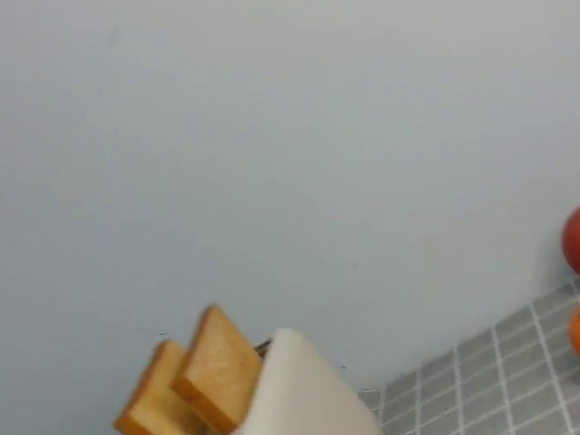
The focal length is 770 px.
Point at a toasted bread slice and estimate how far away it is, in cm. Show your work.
Pixel: (158, 421)
Endpoints: (134, 388), (206, 429)
Size in the image = √((206 - 134)² + (429 - 388)²) = 83 px
True size ≈ 6.2 cm
Distance from the camera = focal length · true size / size in the image = 770 · 6.2 / 83 = 57.5 cm
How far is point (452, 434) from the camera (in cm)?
70.3
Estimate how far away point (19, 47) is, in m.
0.759
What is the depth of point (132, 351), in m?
0.897
